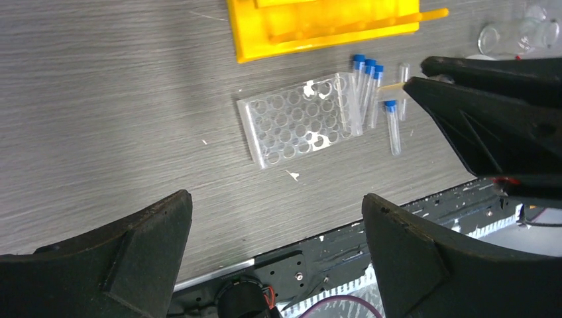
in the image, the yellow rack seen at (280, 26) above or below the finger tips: above
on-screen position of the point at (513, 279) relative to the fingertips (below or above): below
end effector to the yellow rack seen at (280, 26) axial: 0.22 meters
